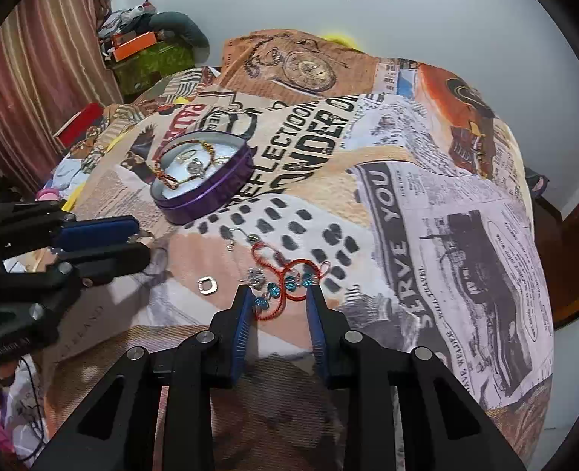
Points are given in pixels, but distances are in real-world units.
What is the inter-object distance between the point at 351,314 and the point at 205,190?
0.144 meters

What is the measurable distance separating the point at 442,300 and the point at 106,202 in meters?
0.336

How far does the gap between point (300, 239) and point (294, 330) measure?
2.19 inches

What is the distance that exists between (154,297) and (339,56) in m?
0.683

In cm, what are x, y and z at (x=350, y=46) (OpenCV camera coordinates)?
(35.0, -103.2, 93.0)

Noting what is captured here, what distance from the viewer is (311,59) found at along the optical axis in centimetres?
44.6

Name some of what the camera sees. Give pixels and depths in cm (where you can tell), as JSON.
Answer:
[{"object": "red bracelet", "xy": [285, 285]}, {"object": "small clasp", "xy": [207, 285], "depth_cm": 12.3}]

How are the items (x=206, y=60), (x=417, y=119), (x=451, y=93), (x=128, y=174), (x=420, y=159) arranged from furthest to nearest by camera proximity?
(x=206, y=60) > (x=451, y=93) > (x=417, y=119) > (x=128, y=174) > (x=420, y=159)

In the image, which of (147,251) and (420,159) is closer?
(147,251)

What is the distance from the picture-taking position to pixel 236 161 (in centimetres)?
19.5

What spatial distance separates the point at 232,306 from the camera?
0.099 meters

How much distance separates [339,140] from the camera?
0.772 ft

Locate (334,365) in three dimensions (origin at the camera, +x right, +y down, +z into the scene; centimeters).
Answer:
(1.6, 4.3, 6.9)

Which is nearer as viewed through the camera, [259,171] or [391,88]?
[259,171]

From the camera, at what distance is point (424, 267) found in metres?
0.145

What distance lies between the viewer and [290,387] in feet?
0.297

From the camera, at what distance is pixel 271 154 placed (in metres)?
0.235

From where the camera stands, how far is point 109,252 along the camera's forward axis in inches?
3.48
